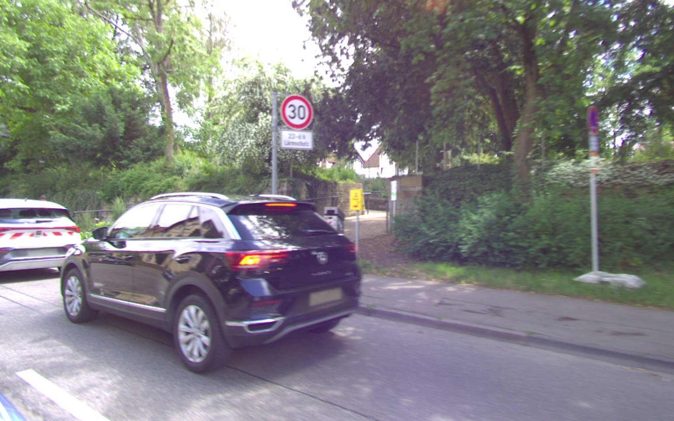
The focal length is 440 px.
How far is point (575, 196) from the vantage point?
8.39 m

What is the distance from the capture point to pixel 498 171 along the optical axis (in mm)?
10244

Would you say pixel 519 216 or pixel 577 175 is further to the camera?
pixel 577 175

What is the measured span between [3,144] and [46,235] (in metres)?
20.8

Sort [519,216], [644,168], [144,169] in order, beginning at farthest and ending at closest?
[144,169] → [644,168] → [519,216]

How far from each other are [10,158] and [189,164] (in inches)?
660

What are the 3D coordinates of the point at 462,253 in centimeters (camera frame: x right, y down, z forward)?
(246, 82, 858)

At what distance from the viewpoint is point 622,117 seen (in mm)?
7594

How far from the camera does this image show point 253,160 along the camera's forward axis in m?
14.9

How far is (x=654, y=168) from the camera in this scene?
8939 millimetres

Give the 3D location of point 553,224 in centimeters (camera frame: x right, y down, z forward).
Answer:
(381, 25, 762)

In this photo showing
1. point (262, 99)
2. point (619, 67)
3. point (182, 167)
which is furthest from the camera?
point (182, 167)

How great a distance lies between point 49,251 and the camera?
28.4 feet

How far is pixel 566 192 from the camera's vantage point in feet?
27.3

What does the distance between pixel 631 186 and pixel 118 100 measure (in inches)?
840

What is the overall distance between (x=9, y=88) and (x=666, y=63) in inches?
956

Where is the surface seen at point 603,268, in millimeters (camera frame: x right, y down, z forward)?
(3939, 831, 6416)

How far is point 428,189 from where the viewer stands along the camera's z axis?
11.4 m

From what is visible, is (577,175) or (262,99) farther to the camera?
(262,99)

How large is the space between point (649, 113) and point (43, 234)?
39.1ft

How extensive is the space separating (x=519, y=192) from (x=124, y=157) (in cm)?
1853

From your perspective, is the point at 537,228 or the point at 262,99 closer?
the point at 537,228

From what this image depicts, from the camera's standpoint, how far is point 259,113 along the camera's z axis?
1497 cm
